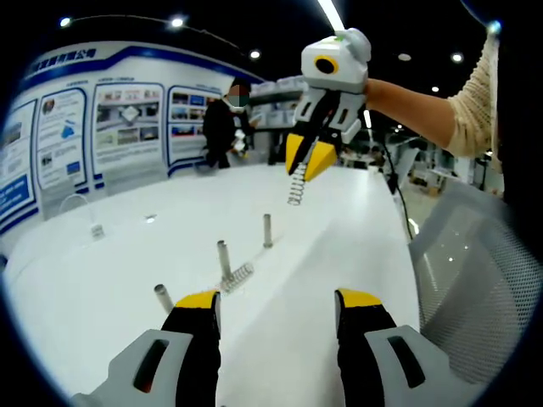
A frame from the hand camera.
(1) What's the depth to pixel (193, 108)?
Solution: 2048 mm.
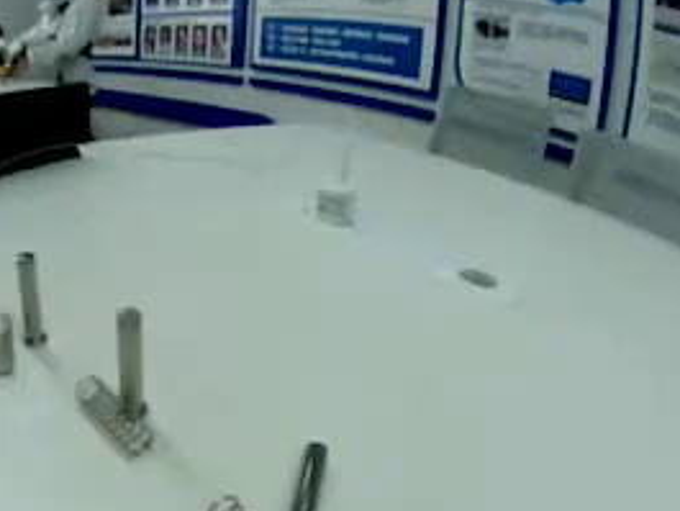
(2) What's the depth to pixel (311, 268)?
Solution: 457 mm.
